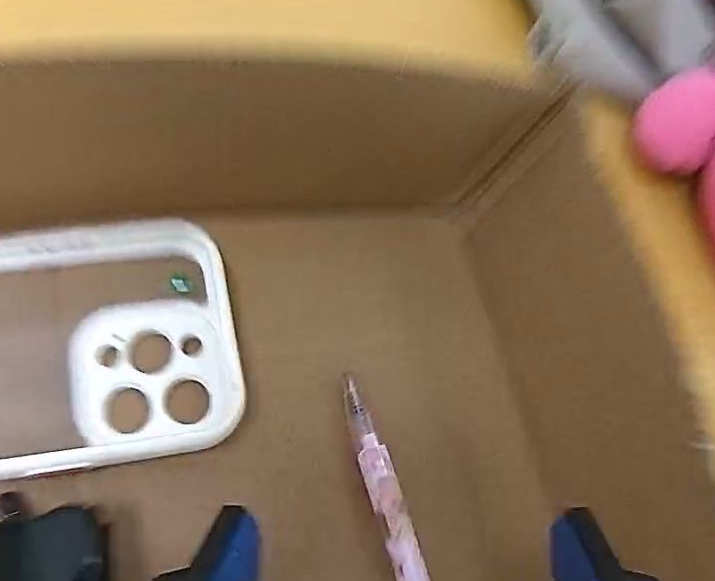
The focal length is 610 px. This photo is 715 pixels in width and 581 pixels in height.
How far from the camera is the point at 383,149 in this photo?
0.243m

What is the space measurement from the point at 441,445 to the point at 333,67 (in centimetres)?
14.7

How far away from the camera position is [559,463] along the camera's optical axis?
0.236m

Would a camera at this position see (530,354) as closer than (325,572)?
No

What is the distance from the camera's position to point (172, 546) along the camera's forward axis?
18.0 cm

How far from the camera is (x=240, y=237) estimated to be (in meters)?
0.236

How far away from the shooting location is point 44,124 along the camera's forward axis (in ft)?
0.600

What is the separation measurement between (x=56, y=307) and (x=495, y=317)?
7.16 inches

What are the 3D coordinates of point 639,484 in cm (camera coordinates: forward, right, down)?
(20.9, 11.0, 7.4)

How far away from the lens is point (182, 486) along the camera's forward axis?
0.190m

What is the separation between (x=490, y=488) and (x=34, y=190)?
21.2 cm

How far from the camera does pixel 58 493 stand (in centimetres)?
17.4

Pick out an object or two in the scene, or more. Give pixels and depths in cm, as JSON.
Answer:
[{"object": "cardboard box", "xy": [70, 124], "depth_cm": 18.8}, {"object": "pink pen", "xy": [410, 572], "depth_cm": 17.5}, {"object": "white phone case", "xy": [11, 355], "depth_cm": 18.7}]

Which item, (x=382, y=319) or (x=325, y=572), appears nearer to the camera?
(x=325, y=572)

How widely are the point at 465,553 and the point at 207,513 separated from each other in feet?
0.318

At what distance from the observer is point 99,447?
17.7 centimetres

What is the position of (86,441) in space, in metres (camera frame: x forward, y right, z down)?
(0.181, -0.091, 0.048)
